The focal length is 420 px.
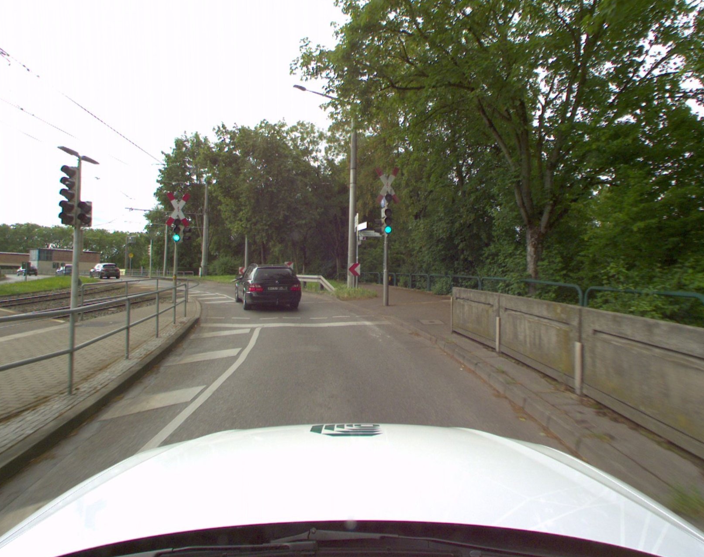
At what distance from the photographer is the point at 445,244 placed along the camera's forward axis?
17.8 m

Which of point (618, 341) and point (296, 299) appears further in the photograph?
point (296, 299)

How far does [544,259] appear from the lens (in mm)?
13030

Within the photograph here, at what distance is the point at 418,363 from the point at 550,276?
6.41 metres

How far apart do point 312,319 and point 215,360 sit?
4881 millimetres

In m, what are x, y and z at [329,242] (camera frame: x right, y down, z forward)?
(-2.37, -3.68, 43.46)

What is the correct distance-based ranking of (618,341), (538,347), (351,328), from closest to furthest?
(618,341)
(538,347)
(351,328)

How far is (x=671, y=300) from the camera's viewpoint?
6811mm

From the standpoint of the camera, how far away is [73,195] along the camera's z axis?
997 cm

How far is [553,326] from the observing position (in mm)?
4898

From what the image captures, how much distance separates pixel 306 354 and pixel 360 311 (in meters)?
5.73

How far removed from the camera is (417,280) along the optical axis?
24.7 m

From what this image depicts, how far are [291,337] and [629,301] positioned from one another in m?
6.24

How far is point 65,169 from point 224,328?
5.38m

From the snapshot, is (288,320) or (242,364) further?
(288,320)

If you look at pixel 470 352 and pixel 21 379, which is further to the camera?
pixel 470 352

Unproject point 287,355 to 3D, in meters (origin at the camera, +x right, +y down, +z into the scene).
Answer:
(-1.08, 1.27, 7.11)

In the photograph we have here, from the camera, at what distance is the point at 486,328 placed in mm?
7001

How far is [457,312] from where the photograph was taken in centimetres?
832

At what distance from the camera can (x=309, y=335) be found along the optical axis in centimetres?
907

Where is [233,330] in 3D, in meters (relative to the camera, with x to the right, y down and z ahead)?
(-2.71, 1.17, 9.67)

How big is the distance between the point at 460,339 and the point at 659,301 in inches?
122

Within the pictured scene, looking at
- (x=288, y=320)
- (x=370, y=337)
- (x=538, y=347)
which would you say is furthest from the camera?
(x=288, y=320)
